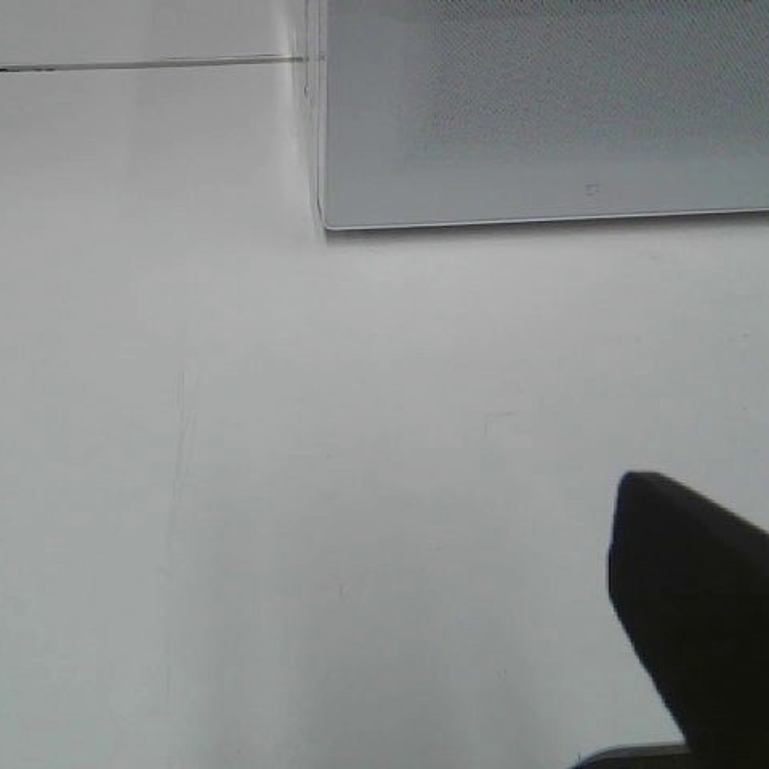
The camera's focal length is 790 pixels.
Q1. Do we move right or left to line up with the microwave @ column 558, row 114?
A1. right

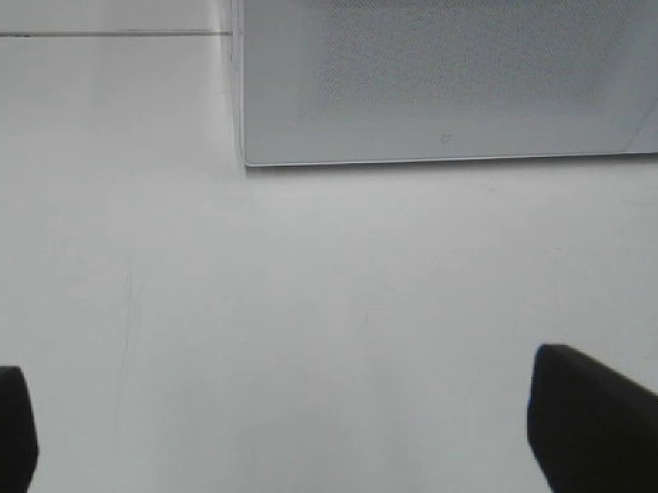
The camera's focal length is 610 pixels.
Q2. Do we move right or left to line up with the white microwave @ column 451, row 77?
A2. right

